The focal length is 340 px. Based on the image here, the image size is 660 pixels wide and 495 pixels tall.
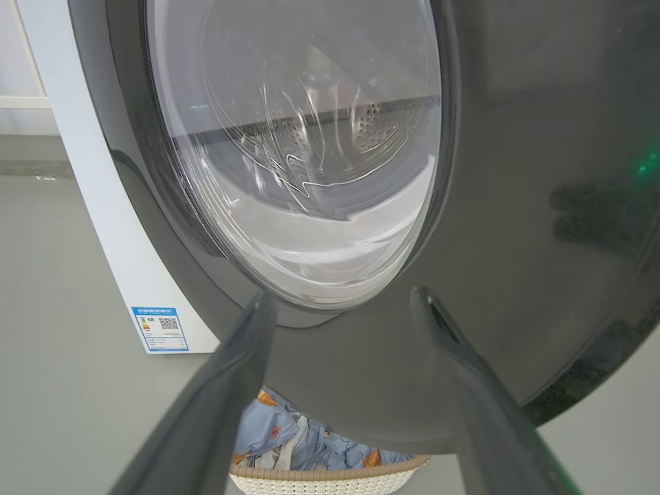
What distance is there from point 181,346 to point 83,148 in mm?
342

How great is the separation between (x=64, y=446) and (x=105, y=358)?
150mm

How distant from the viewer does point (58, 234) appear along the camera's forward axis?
910mm

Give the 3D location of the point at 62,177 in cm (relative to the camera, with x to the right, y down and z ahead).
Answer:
(-92.1, -24.1, 120.1)

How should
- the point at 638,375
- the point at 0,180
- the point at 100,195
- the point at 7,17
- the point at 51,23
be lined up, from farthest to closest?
the point at 0,180 → the point at 7,17 → the point at 638,375 → the point at 100,195 → the point at 51,23

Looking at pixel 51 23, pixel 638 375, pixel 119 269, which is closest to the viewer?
pixel 51 23

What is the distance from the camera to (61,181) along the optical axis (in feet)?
3.83

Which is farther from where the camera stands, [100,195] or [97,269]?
[97,269]

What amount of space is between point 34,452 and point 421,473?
540 millimetres

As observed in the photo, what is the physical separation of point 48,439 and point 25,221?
0.72m

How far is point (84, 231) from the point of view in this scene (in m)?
0.92

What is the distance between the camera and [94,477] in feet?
1.51

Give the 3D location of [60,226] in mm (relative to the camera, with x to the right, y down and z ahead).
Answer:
(-726, -57, 944)

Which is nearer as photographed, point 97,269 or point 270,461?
point 270,461

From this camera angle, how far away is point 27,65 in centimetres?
103.2

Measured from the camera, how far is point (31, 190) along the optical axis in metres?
1.11

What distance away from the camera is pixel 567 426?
0.53 meters

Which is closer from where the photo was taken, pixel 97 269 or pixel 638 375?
pixel 638 375

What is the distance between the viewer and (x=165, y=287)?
0.51m

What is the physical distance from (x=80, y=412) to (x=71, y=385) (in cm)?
6.0

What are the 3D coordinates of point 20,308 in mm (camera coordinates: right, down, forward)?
(-616, 121, 696)

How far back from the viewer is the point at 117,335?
64.9cm

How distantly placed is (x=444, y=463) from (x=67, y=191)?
4.219ft
